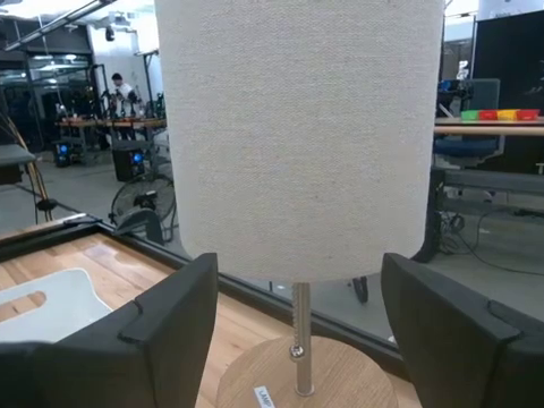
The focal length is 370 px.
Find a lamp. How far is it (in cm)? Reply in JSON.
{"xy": [299, 77], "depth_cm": 17.1}
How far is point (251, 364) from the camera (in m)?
0.33
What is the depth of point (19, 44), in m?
4.27
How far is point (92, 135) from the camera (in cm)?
477.8
